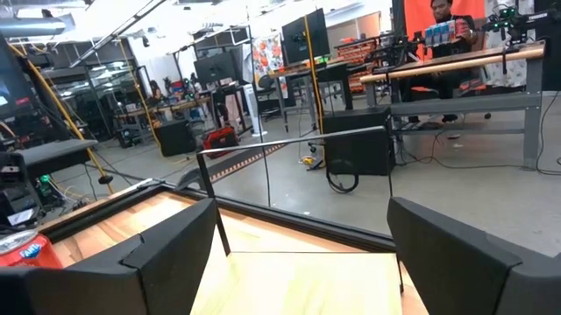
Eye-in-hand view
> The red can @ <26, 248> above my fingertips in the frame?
no
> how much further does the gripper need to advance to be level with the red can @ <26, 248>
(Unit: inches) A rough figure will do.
7 in
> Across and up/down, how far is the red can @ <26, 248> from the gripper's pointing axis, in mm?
312 mm left / 161 mm down
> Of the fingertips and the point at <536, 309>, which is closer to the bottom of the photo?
the point at <536, 309>
